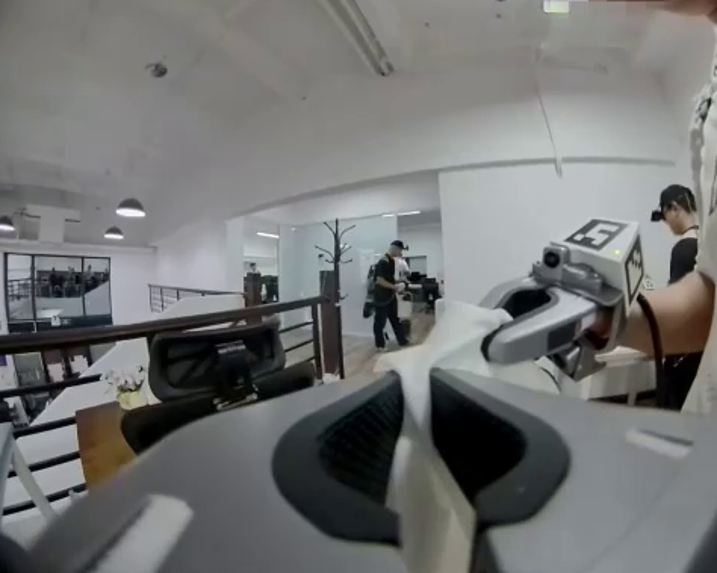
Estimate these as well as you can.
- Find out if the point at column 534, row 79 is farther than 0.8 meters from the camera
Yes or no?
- Yes
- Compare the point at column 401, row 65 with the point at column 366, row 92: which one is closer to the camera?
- The point at column 401, row 65
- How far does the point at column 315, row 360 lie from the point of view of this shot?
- About 2.48 meters
